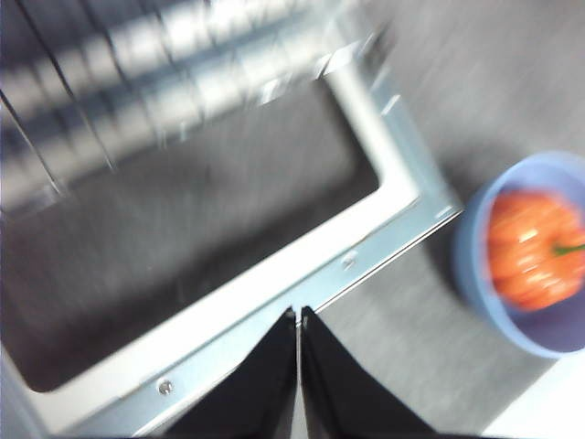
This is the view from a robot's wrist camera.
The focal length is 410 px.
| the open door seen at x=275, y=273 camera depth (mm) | 234 |
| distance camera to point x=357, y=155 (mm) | 304 |
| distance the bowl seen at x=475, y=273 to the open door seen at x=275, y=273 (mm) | 132 |
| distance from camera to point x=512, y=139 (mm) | 354 |
